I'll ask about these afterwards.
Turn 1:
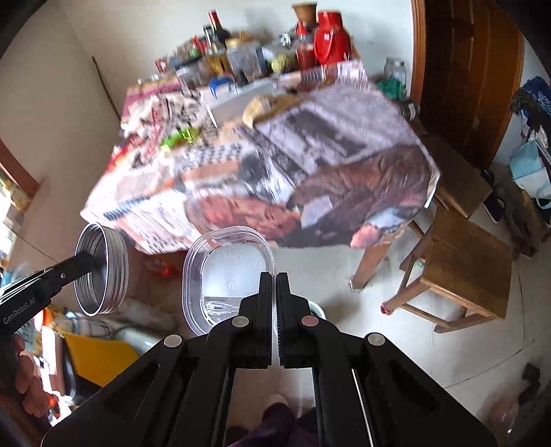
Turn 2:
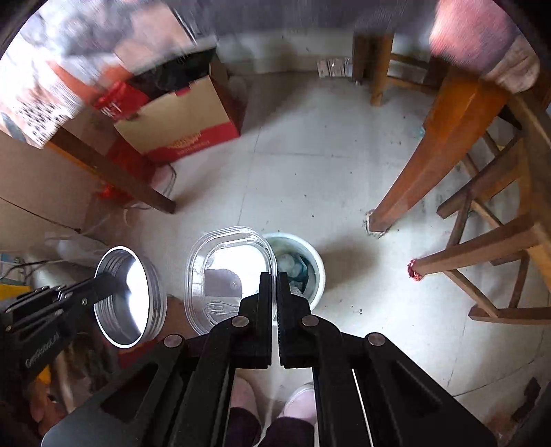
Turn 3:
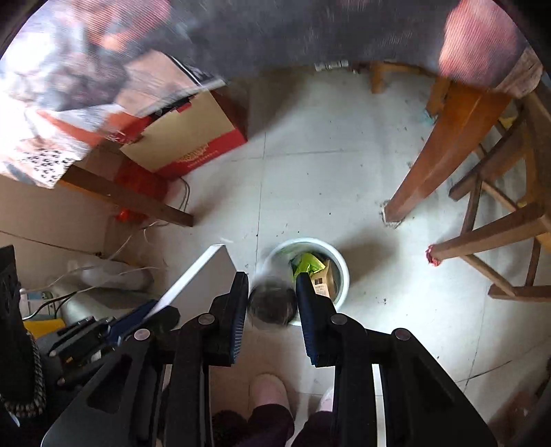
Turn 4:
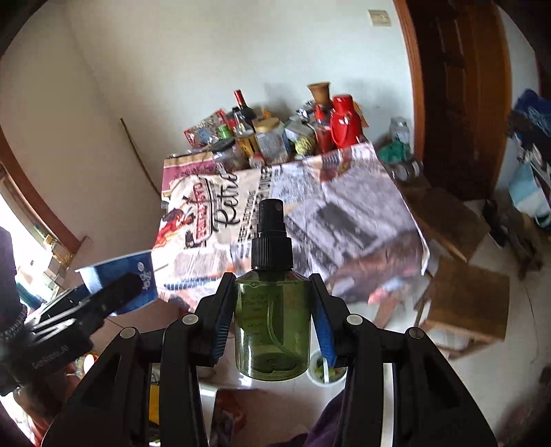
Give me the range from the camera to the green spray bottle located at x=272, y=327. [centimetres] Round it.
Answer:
9
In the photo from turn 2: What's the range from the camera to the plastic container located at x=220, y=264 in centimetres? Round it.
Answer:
15
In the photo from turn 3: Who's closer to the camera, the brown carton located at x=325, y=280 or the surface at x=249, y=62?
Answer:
surface at x=249, y=62
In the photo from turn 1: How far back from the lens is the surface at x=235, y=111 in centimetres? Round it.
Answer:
40
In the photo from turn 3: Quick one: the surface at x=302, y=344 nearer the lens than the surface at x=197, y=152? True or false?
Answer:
true
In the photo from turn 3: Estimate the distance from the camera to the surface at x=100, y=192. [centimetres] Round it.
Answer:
39
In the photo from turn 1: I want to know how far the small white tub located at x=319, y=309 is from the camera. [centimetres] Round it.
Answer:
69
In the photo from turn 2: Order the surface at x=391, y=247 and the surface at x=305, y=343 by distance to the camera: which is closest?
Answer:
surface at x=305, y=343
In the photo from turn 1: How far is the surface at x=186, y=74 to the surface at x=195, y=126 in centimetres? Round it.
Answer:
22
